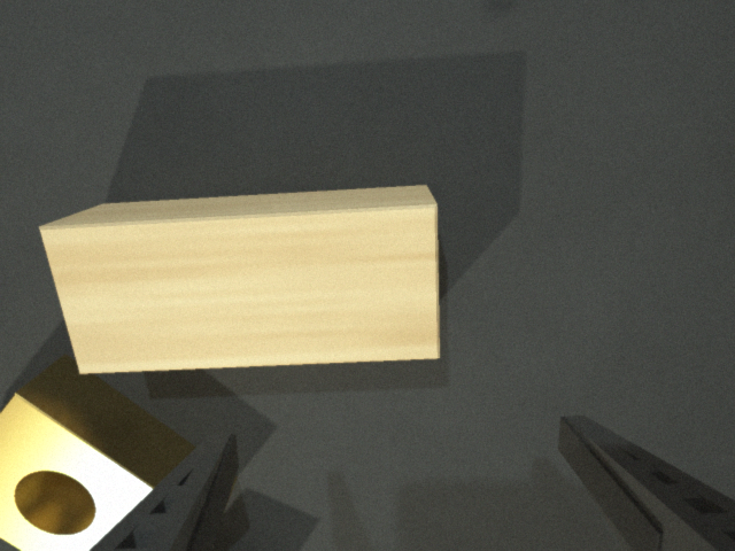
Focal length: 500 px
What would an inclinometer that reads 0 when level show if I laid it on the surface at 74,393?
90 degrees
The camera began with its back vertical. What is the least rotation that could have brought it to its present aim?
71 degrees
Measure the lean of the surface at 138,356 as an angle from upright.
90 degrees
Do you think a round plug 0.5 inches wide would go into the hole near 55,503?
yep
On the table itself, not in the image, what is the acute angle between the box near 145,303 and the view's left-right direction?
4 degrees
